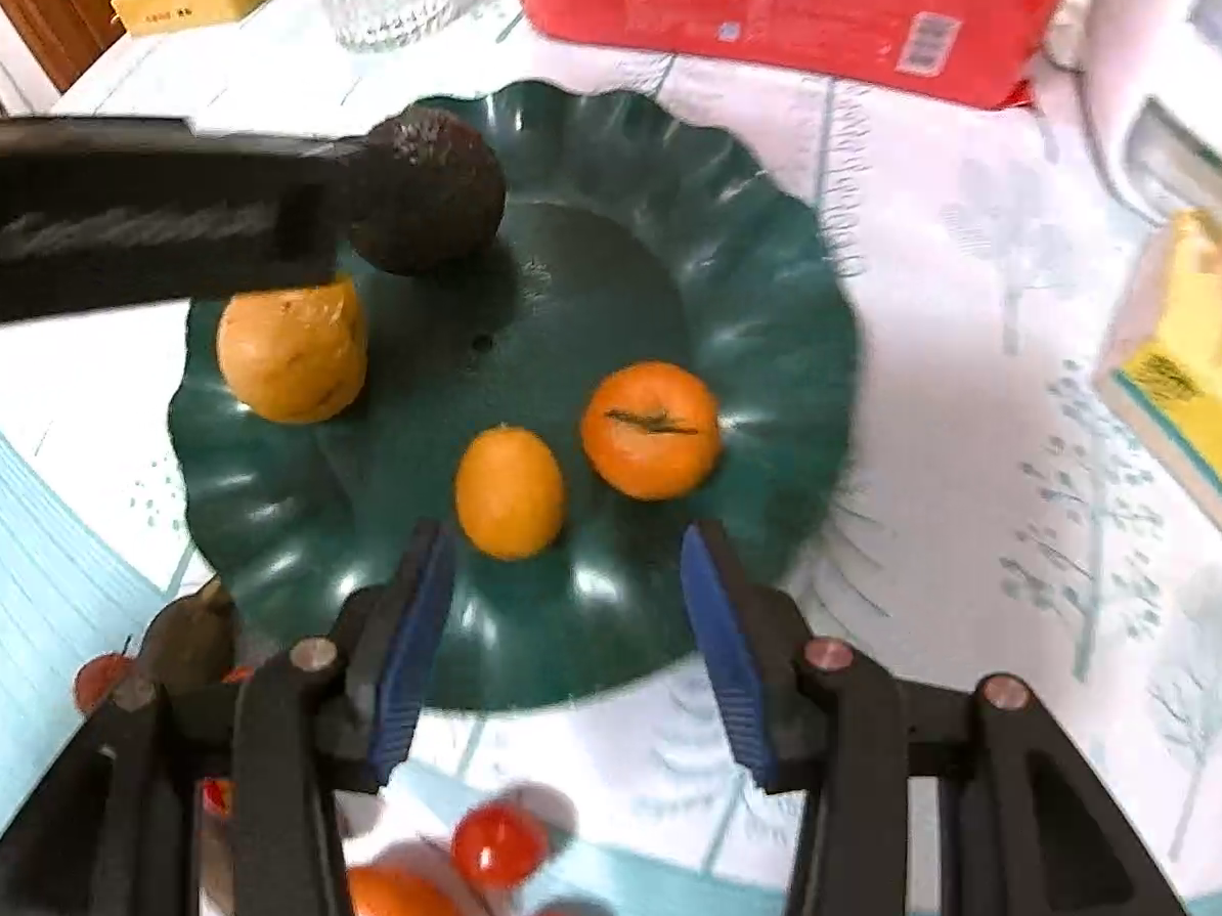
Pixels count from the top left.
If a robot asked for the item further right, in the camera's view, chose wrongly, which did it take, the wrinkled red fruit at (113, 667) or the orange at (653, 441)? the wrinkled red fruit
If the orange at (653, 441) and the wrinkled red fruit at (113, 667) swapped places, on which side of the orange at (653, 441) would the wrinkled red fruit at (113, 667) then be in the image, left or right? right
